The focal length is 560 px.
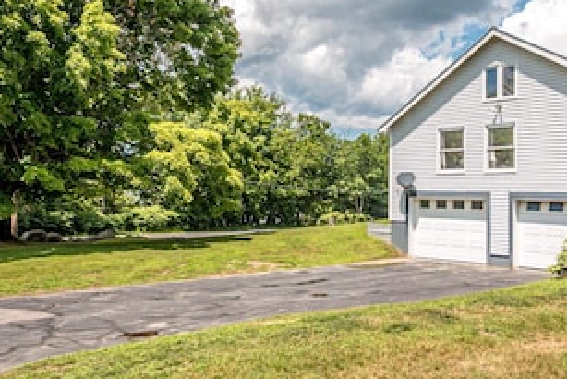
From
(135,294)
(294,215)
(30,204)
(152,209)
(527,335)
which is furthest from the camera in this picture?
(294,215)

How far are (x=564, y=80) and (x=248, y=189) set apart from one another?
24.0m

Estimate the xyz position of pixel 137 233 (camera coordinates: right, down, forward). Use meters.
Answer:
(-8.23, 2.41, 32.57)

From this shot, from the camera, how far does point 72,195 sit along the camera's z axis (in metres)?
23.6

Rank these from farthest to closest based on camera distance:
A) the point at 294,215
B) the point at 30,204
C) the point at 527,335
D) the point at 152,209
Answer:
the point at 294,215
the point at 152,209
the point at 30,204
the point at 527,335

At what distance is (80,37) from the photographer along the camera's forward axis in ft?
60.6

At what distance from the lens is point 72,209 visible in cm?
3030

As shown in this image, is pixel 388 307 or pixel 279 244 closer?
pixel 388 307

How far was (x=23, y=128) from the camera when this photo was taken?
1985 cm

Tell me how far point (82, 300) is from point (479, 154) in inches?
522

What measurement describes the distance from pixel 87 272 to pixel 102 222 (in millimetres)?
15984

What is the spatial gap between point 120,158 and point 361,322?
16761 millimetres

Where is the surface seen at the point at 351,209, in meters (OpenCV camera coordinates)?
(5.59, 1.55, 46.04)

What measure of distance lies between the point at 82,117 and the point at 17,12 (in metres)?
4.29

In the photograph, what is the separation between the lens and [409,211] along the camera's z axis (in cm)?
2132

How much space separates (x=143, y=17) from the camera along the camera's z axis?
22976 mm

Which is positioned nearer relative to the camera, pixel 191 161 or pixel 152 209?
pixel 191 161

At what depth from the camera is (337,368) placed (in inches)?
247

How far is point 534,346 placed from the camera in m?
6.85

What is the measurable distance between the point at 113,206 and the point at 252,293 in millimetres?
25022

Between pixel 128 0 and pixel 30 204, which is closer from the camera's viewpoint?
pixel 128 0

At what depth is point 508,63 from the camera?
18133mm

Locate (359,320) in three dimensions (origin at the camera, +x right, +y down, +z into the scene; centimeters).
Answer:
(113, 192, 854)
